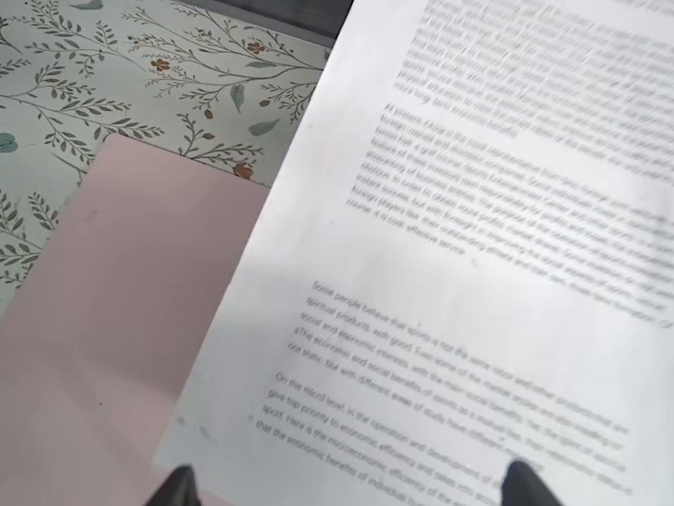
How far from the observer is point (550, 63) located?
20.2cm

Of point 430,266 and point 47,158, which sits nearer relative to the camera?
point 430,266

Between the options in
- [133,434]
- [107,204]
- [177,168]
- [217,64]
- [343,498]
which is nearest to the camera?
[343,498]

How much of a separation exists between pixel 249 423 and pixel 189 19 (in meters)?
0.406

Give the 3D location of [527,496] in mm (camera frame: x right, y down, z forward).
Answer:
(32, 38, 87)

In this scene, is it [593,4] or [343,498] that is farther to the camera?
[593,4]

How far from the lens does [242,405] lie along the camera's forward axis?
187 mm

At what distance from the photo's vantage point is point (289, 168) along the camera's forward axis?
0.201m

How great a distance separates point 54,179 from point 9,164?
3.1 cm

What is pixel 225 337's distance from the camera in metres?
0.190

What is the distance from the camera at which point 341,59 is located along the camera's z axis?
208 millimetres

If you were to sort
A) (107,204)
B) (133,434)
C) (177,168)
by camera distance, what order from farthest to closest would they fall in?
(177,168)
(107,204)
(133,434)

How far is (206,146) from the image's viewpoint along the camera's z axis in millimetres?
401

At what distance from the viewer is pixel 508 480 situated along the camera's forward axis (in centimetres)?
9.4

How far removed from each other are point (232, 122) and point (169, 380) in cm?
20.8

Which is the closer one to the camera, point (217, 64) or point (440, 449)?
point (440, 449)

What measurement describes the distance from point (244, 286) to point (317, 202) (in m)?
0.042

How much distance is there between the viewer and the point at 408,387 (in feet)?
0.631

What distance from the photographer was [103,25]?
1.435 feet

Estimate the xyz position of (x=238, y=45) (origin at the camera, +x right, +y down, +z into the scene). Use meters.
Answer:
(-0.095, -0.189, 0.469)

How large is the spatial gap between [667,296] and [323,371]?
13.8 centimetres

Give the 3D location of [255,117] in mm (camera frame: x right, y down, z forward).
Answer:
(-71, -112, 430)

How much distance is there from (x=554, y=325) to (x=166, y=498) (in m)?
0.160
